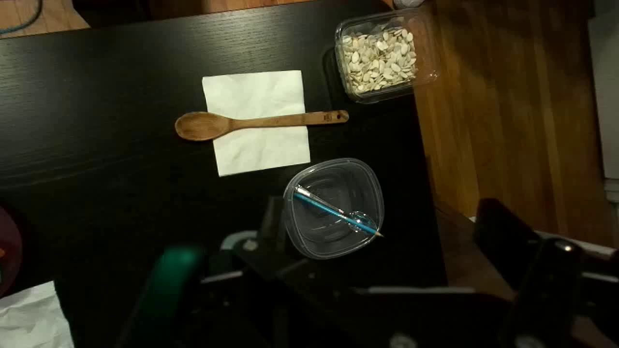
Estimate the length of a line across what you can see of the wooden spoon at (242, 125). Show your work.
Real size ≈ 24.7 cm
Edges: (174, 126), (320, 125)
Size in the image = sqrt((320 - 174)^2 + (126 - 125)^2) = 146 px
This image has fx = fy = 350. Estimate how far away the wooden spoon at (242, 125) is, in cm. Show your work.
Depth = focal length * real size / size in the image = 350 * 24.7 / 146 = 59.2 cm
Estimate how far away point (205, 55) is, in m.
0.582
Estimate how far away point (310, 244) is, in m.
0.587
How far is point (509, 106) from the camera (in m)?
1.601
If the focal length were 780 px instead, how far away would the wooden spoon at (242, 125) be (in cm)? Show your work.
Depth = focal length * real size / size in the image = 780 * 24.7 / 146 = 132.0 cm
